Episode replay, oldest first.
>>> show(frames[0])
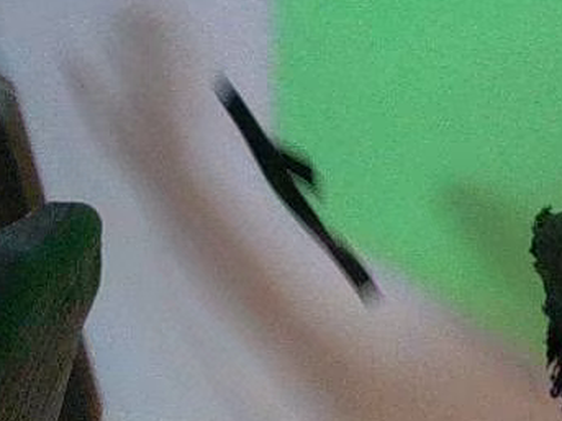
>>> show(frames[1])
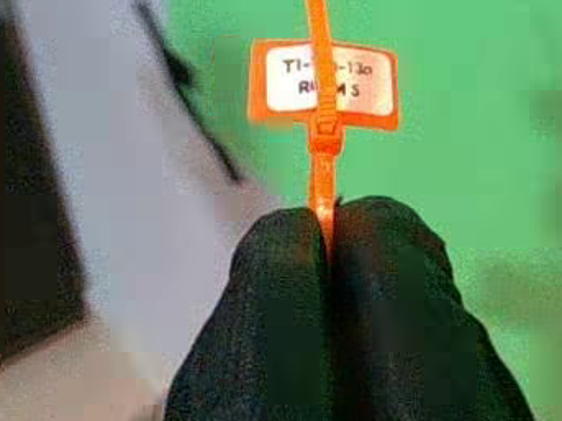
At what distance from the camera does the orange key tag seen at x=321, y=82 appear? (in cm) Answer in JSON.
{"estimate_cm": 11.8}
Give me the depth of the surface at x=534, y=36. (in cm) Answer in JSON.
{"estimate_cm": 17.6}
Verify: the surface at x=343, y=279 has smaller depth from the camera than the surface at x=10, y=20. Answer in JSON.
{"estimate": true}
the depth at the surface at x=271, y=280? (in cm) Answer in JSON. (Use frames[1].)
{"estimate_cm": 7.3}
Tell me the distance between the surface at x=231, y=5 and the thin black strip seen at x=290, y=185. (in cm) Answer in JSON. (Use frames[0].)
{"estimate_cm": 9.1}
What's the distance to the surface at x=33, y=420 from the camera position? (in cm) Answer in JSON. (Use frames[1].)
{"estimate_cm": 87.8}
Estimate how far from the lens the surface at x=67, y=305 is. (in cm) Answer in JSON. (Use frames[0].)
{"estimate_cm": 8.4}
